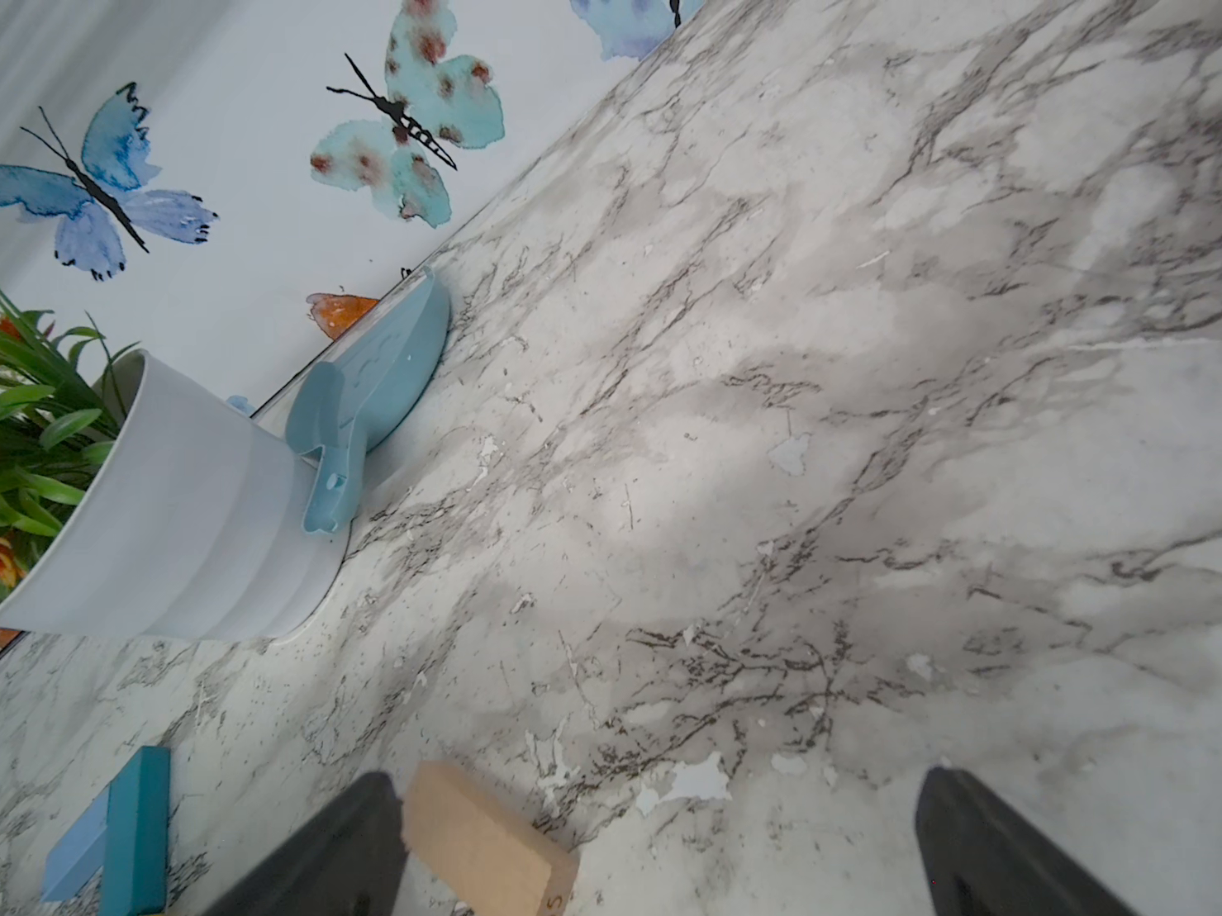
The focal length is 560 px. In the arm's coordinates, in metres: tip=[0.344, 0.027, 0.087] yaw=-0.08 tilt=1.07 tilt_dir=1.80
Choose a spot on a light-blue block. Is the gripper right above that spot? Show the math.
Light-blue block: at (78, 847)
Going straight down, the gripper lands at: (791, 822)
Error right in the image ≈ -0.417 m
Error up in the image ≈ -0.009 m
Image right, in the arm's axes = (cos(yaw), sin(yaw)) = (cos(-0.08), sin(-0.08)) = (0.997, -0.080)
Image up, in the arm's axes = (-sin(yaw), cos(yaw)) = (0.080, 0.997)
Move = error right × image right + error up × image up = -0.417 × (0.997, -0.080) + (-0.009) × (0.080, 0.997) = (-0.416, 0.024) m
Goal = tip + move = (0.344, 0.027) + (-0.416, 0.024) = (-0.072, 0.051) m
Distance to move = √((-0.416)² + 0.024²) = 0.417 m
Lined up (within 0.02 m)? 0.417 ≥ 0.02, so no
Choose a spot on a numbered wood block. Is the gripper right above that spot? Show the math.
Numbered wood block: at (489, 853)
Going straight down, the gripper lands at: (791, 822)
Error right in the image ≈ -0.100 m
Error up in the image ≈ -0.008 m
Image right, in the arm's axes = (cos(yaw), sin(yaw)) = (cos(-0.08), sin(-0.08)) = (0.997, -0.080)
Image up, in the arm's axes = (-sin(yaw), cos(yaw)) = (0.080, 0.997)
Move = error right × image right + error up × image up = -0.100 × (0.997, -0.080) + (-0.008) × (0.080, 0.997) = (-0.100, 0.000) m
Goal = tip + move = (0.344, 0.027) + (-0.100, 0.000) = (0.244, 0.027) m
Distance to move = √((-0.100)² + 0.000²) = 0.100 m
Lined up (within 0.02 m)? 0.100 ≥ 0.02, so no
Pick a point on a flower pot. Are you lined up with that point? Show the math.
Flower pot: at (178, 516)
Going straight down, the gripper lands at: (791, 822)
Error right in the image ≈ -0.235 m
Error up in the image ≈ 0.110 m
Image right, in the arm's axes = (cos(yaw), sin(yaw)) = (cos(-0.08), sin(-0.08)) = (0.997, -0.080)
Image up, in the arm's axes = (-sin(yaw), cos(yaw)) = (0.080, 0.997)
Move = error right × image right + error up × image up = -0.235 × (0.997, -0.080) + 0.110 × (0.080, 0.997) = (-0.225, 0.128) m
Goal = tip + move = (0.344, 0.027) + (-0.225, 0.128) = (0.119, 0.155) m
Distance to move = √((-0.225)² + 0.128²) = 0.259 m
Lined up (within 0.02 m)? 0.259 ≥ 0.02, so no
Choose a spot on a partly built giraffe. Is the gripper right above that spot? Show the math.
Partly built giraffe: at (124, 858)
Going straight down, the gripper lands at: (791, 822)
Error right in the image ≈ -0.355 m
Error up in the image ≈ -0.013 m
Image right, in the arm's axes = (cos(yaw), sin(yaw)) = (cos(-0.08), sin(-0.08)) = (0.997, -0.080)
Image up, in the arm's axes = (-sin(yaw), cos(yaw)) = (0.080, 0.997)
Move = error right × image right + error up × image up = -0.355 × (0.997, -0.080) + (-0.013) × (0.080, 0.997) = (-0.355, 0.015) m
Goal = tip + move = (0.344, 0.027) + (-0.355, 0.015) = (-0.011, 0.042) m
Distance to move = √((-0.355)² + 0.015²) = 0.355 m
Lined up (within 0.02 m)? 0.355 ≥ 0.02, so no
